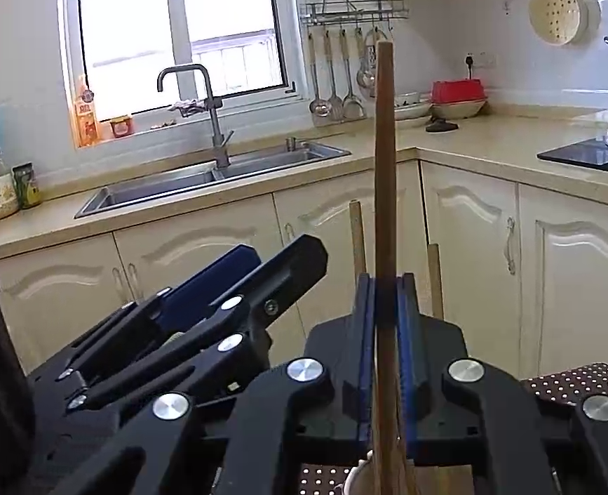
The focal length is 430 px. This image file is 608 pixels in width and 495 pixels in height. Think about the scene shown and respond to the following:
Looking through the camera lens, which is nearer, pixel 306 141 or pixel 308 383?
pixel 308 383

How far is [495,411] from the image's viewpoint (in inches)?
2.58

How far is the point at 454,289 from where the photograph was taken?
1.21 metres

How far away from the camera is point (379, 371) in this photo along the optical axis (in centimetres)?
11.8

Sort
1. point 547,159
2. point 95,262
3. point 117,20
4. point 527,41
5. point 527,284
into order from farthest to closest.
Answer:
1. point 117,20
2. point 527,41
3. point 95,262
4. point 527,284
5. point 547,159

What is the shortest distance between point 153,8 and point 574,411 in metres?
1.79

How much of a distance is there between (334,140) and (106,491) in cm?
153.1

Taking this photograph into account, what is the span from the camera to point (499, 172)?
33.54 inches

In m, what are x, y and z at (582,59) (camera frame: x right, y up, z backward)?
(0.868, 0.579, -1.067)

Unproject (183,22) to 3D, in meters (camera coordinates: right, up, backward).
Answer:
(-0.498, 0.829, -1.460)

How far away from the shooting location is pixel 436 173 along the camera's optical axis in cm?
110.6

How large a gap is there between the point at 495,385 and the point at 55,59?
169.0cm

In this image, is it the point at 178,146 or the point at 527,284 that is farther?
the point at 178,146

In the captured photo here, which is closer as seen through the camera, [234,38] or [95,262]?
[95,262]

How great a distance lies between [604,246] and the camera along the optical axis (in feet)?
2.07

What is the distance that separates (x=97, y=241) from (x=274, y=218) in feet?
1.52

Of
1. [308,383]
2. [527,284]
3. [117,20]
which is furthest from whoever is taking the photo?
[117,20]

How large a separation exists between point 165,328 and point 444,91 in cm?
160.9

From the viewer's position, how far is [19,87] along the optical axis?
4.166ft

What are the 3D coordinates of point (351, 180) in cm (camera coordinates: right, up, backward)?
(12.7, 18.0, -114.4)

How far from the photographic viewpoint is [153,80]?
1538 millimetres

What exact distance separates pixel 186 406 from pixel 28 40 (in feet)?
5.60

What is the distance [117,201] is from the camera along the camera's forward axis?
1194 millimetres
